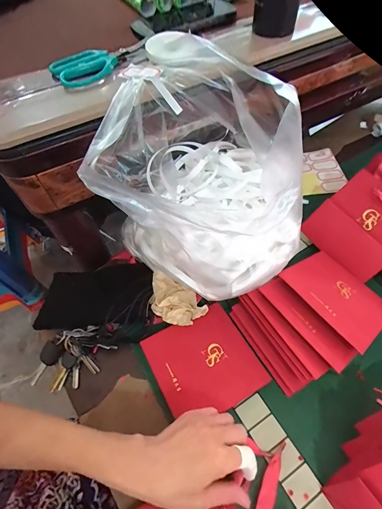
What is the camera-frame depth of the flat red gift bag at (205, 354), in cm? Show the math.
Edges: (160, 390), (248, 345)
Actual size across the line of sight ≈ 14.2 cm
Size in the image = √((248 − 160)² + (390 − 345)²) = 99 px
Focal length ≈ 290 px
Depth = focal length × actual size ÷ size in the image = 290 × 14.2 ÷ 99 = 41.6 cm
